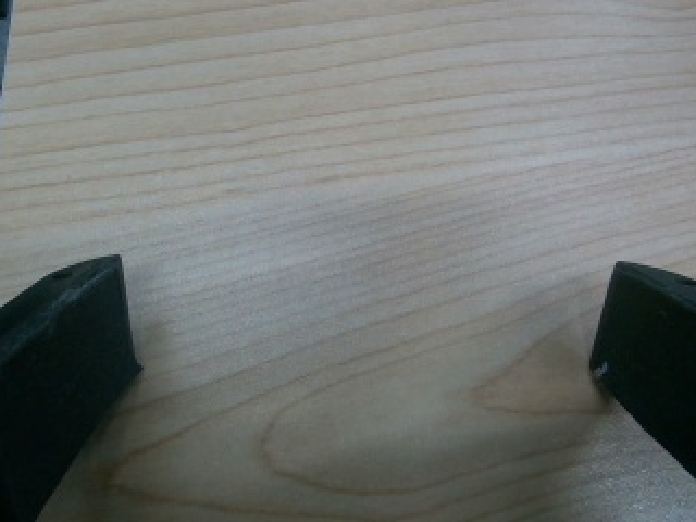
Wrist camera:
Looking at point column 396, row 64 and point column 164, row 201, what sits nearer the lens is point column 164, row 201.
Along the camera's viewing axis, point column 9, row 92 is five inches out.
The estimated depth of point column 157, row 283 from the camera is four inches.
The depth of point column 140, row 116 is five inches.
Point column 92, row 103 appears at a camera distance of five inches.
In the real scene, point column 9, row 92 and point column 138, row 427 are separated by four inches, point to point.
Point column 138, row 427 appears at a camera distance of three inches.
